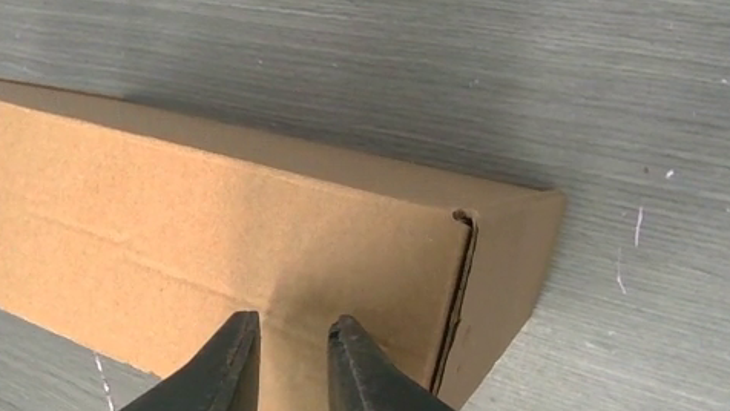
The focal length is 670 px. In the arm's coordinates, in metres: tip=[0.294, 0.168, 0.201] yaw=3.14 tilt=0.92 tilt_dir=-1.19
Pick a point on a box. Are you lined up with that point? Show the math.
Box: pixel (128, 220)
Where the gripper would land if it went straight down: (301, 324)
Gap right in the image: about -0.051 m
Gap up in the image: about 0.024 m
Image right, in the arm's axes = (cos(yaw), sin(yaw)) = (cos(3.14), sin(3.14)) = (-1.000, 0.002)
Image up, in the arm's axes = (-sin(yaw), cos(yaw)) = (-0.002, -1.000)
Move = gap right * image right + gap up * image up = -0.051 * (-1.000, 0.002) + 0.024 * (-0.002, -1.000) = (0.051, -0.024) m
Goal = tip + move = (0.294, 0.168) + (0.051, -0.024) = (0.345, 0.144) m
Length of the move = sqrt(0.051^2 + (-0.024)^2) = 0.056 m
Lined up (within 0.02 m)? 0.056 >= 0.02, so no
